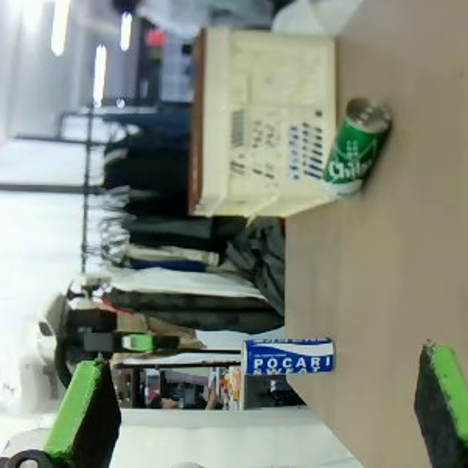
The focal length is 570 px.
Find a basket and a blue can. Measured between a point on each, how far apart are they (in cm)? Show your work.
Basket: at (268, 92), depth ≈ 81.1 cm
Blue can: at (293, 355), depth ≈ 79.4 cm
Gap across the image ≈ 38.1 cm
Depth gap = 81.1 - 79.4 = 1.7 cm
Distance = √(gap across the image² + depth gap²) = √(38.1² + 1.7²) = 38.1 cm
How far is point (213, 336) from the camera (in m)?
2.197
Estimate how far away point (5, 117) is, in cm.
366.6
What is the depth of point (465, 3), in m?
0.445
